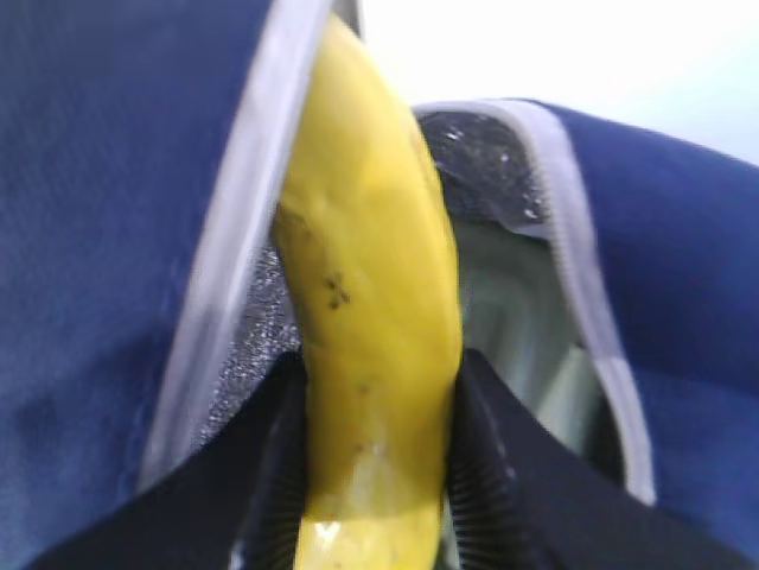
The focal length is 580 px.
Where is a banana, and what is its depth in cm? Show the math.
Position in the image: (362, 226)
Endpoints: (292, 298), (457, 288)
Apparent size = √((457 − 292)² + (298 − 288)²) = 165 px
Physical size ≈ 2.8 cm
Distance = focal length × physical size / apparent size = 580 × 2.8 / 165 = 9.8 cm
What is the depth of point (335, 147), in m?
0.09
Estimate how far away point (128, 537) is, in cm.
6.1
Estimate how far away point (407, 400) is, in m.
0.10
